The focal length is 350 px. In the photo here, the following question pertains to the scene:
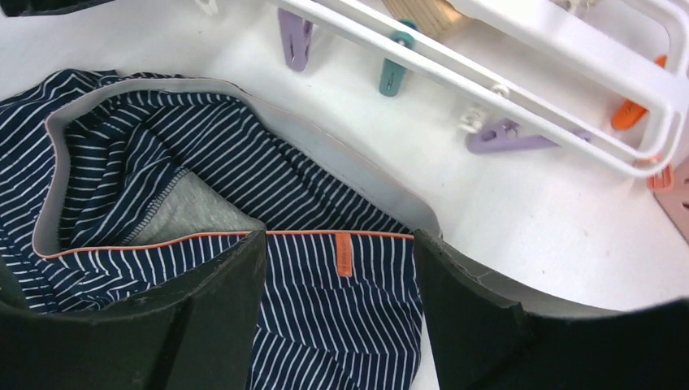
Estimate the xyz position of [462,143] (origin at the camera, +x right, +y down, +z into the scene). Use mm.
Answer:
(95, -42, 278)

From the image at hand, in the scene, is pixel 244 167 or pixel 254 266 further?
pixel 244 167

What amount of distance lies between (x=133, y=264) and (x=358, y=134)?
175 millimetres

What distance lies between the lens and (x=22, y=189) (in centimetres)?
23.1

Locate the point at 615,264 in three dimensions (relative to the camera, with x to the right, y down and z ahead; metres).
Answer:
(0.230, 0.058, 0.294)

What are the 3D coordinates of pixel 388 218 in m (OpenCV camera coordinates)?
(0.035, 0.017, 0.266)

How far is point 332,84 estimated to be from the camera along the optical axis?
0.265m

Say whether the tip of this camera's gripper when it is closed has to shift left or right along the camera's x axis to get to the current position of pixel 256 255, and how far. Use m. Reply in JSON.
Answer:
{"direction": "left", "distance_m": 0.030}

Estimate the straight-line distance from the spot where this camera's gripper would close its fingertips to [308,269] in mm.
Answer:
100

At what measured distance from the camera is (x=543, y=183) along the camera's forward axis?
287 millimetres

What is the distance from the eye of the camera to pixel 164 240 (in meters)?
0.228

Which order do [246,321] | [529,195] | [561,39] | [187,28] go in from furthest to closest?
[529,195] > [187,28] > [561,39] > [246,321]

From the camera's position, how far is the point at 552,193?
288mm

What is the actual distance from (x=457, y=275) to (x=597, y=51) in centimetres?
22.1

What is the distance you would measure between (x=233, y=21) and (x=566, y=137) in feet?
0.787

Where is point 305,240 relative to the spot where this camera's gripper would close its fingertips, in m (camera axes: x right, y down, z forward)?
(-0.024, 0.013, 0.087)

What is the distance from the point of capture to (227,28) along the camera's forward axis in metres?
0.255

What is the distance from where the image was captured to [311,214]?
0.822 ft

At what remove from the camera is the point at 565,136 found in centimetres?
21.3

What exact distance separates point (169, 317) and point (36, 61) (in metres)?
0.271

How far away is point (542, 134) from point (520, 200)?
8.0 cm

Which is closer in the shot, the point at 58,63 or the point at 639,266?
the point at 58,63

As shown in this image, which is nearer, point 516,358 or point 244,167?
point 516,358

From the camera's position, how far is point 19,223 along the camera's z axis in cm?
23.0

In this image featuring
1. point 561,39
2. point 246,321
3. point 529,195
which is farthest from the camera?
point 529,195

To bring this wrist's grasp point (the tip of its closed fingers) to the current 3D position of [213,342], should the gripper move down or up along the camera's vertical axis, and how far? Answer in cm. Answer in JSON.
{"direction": "down", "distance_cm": 2.0}

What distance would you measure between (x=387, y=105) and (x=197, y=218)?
0.528ft
